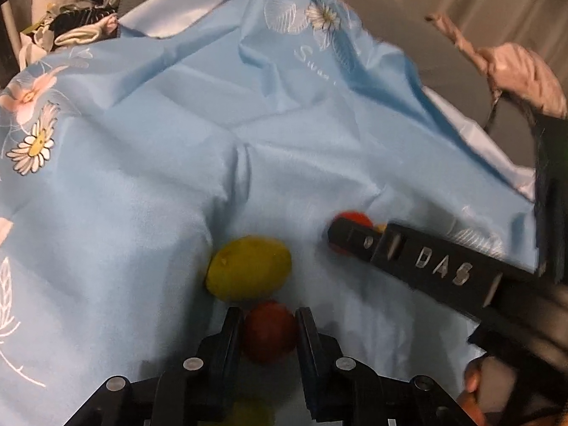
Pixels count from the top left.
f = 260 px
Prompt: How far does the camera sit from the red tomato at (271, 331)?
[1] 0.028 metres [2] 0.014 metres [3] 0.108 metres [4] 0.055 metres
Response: 3

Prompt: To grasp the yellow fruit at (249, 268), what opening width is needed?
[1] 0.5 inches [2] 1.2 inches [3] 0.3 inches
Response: 2

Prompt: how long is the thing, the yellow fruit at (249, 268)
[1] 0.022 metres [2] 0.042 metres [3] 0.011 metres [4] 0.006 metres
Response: 2

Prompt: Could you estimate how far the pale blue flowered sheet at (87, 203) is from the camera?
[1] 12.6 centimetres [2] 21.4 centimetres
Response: 1

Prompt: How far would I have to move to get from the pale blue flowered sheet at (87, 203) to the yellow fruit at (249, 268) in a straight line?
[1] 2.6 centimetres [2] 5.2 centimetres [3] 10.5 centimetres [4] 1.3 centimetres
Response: 3

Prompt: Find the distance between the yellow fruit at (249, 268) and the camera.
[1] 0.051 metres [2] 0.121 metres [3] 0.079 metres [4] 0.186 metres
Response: 2

